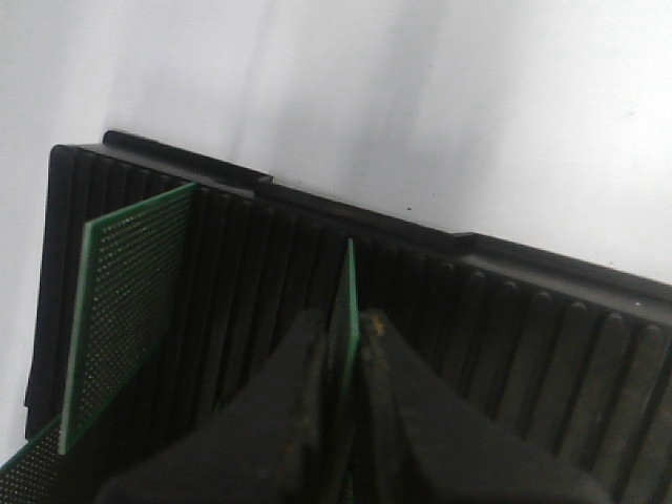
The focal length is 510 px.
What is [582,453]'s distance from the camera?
0.15 meters

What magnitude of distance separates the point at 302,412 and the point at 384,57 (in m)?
0.16

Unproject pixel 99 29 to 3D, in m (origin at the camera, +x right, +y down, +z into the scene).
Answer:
(-0.117, -0.098, 0.256)

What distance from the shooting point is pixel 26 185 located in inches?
10.82

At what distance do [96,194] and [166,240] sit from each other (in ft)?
0.18

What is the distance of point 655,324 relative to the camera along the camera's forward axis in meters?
0.14

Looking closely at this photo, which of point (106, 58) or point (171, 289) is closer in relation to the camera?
point (171, 289)

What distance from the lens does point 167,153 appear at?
0.776 feet

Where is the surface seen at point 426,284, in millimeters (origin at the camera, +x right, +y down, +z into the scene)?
(28, 17, 161)

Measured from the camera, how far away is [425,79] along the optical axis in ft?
0.64

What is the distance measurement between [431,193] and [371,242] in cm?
4.0

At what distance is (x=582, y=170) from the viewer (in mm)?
176

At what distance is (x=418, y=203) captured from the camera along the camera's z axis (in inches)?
7.74

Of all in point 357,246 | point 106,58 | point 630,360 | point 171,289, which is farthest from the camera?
point 106,58

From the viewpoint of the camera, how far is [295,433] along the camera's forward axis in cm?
6.9

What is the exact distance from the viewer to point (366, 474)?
0.285ft

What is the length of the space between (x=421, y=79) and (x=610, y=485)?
145 millimetres

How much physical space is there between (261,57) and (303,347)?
15.4 cm

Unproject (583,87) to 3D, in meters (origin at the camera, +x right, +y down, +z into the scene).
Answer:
(0.083, -0.048, 0.176)

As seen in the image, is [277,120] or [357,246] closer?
[357,246]

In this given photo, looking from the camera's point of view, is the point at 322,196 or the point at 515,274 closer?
the point at 515,274

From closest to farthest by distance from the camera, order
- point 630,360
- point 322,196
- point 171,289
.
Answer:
point 630,360 < point 171,289 < point 322,196

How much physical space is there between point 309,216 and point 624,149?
10.7 centimetres
